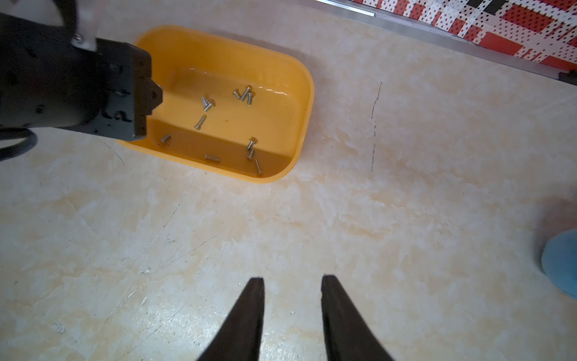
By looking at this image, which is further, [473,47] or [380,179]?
[473,47]

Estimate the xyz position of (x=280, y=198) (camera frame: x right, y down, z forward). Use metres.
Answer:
(-0.013, 0.028, 0.300)

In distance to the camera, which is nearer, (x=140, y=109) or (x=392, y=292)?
(x=140, y=109)

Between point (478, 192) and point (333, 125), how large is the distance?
242mm

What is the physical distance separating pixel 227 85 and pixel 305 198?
207 mm

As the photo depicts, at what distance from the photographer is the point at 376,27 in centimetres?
36.1

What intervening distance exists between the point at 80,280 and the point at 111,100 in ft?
0.850

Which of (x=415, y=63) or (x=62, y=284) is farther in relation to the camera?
(x=415, y=63)

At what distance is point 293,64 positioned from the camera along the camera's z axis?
0.897ft

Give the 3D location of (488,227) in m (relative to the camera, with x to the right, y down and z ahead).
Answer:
(0.298, 0.070, 0.302)

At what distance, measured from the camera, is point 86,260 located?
0.276 m

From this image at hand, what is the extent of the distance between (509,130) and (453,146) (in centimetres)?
10.4

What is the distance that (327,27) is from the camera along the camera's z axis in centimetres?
35.7

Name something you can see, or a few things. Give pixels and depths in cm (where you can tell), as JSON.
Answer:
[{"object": "desktop", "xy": [280, 219], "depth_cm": 29.5}, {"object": "box", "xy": [218, 168]}]

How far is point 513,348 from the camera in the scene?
27.4 centimetres

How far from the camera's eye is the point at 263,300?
0.328 ft

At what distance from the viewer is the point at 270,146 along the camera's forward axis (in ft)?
1.013

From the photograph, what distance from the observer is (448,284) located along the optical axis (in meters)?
0.286
